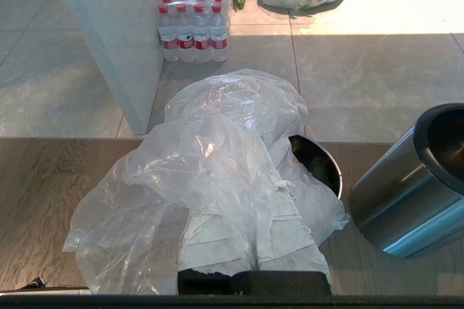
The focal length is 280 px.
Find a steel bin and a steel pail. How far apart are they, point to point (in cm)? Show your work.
Steel bin: pixel (422, 189), depth ~ 49.5 cm
Steel pail: pixel (319, 161), depth ~ 52.3 cm
Difference in the image plane ~ 18.3 cm
Depth difference = 52.3 - 49.5 = 2.8 cm
Straight-line distance = sqrt(difference in the image plane**2 + depth difference**2) = sqrt(18.3**2 + 2.8**2) = 18.5 cm
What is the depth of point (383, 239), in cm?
65.0
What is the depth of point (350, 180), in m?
0.79
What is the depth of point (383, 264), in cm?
67.6
